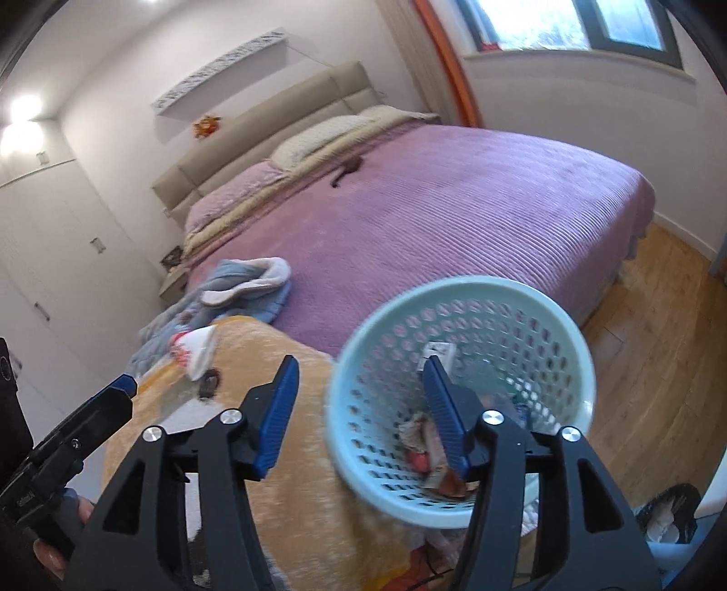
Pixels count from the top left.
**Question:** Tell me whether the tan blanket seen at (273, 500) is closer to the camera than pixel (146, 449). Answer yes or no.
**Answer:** no

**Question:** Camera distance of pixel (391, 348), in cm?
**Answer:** ~35.2 cm

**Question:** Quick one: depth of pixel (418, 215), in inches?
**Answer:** ~30.7 in

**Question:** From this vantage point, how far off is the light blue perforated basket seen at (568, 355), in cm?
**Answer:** ~21.3 cm

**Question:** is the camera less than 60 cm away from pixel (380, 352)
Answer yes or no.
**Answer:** yes

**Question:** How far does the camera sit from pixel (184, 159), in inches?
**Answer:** ~62.9 in

